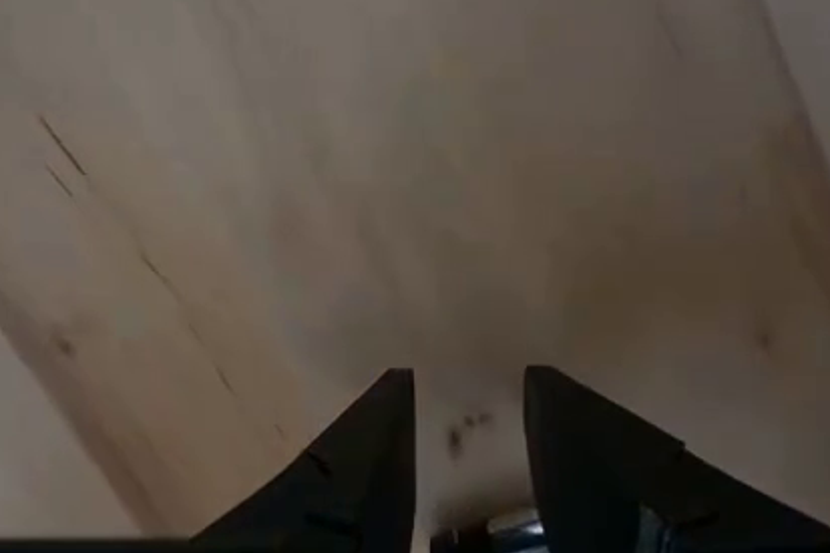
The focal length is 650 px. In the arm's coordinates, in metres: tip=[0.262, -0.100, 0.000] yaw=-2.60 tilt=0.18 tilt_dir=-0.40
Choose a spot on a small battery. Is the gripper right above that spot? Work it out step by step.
Small battery: at (483, 551)
Spot straight below the gripper: (463, 389)
Gap right in the picture ≈ 0.004 m
Gap up in the picture ≈ -0.030 m
Picture right, in the arm's axes = (cos(yaw), sin(yaw)) = (cos(-2.60), sin(-2.60)) = (-0.857, -0.516)
Picture up, in the arm's axes = (-sin(yaw), cos(yaw)) = (0.516, -0.857)
Move = gap right · picture right + gap up · picture up = 0.004 · (-0.857, -0.516) + (-0.030) · (0.516, -0.857) = (-0.019, 0.024) m
Target = tip + move = (0.262, -0.100) + (-0.019, 0.024) = (0.243, -0.076) m
Length of the move = √((-0.019)² + 0.024²) = 0.031 m
Lined up (within 0.02 m)? 0.031 ≥ 0.02, so no
